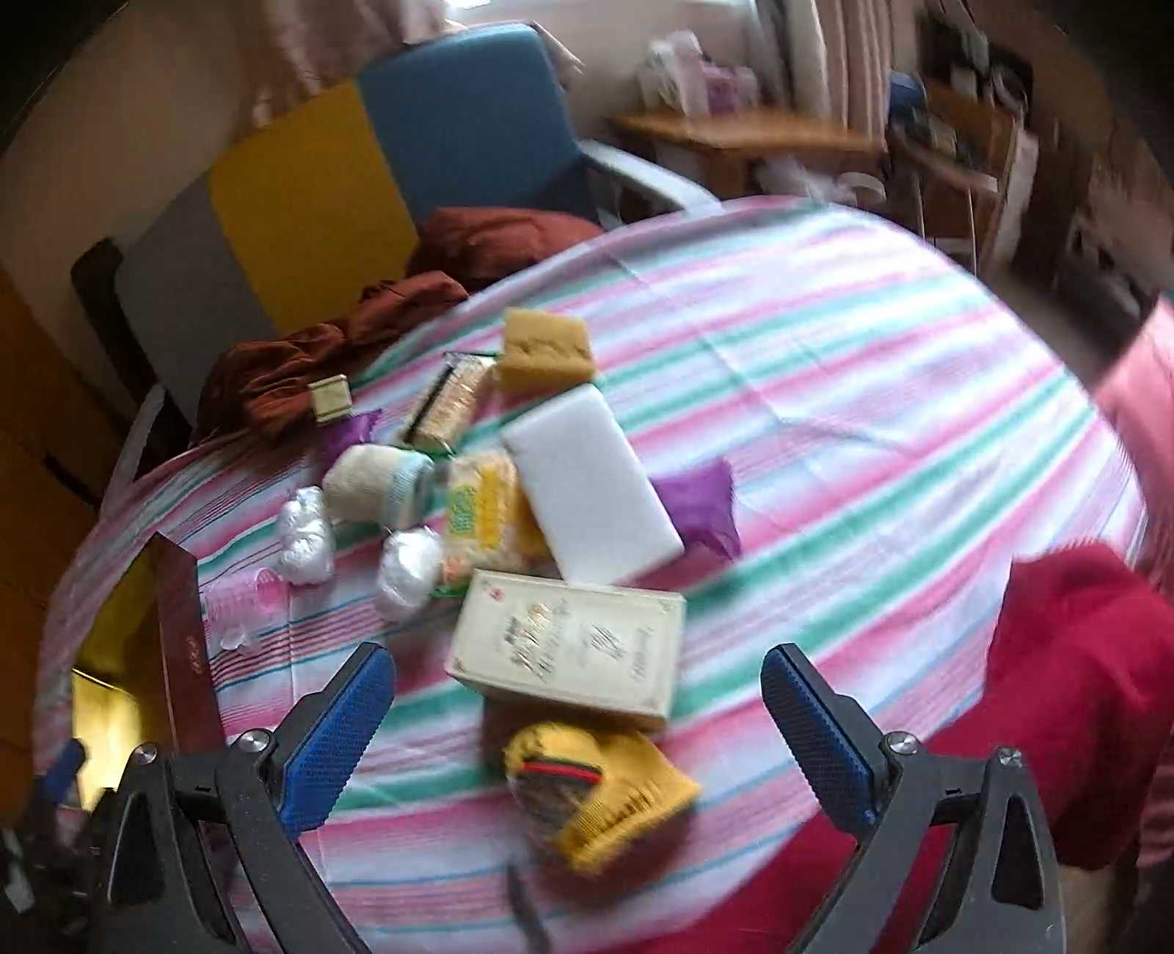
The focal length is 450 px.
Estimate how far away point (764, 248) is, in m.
0.40
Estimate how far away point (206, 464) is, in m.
0.41
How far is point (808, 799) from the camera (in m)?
0.16
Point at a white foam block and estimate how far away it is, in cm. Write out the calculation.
Position in the image: (601, 514)
Edge pixels: (535, 517), (640, 465)
Span in the image = √((640 - 535)² + (517 - 465)²) = 117 px
Actual span ≈ 5.8 cm
Distance from the camera = focal length · actual span / span in the image = 450 · 5.8 / 117 = 22.3 cm
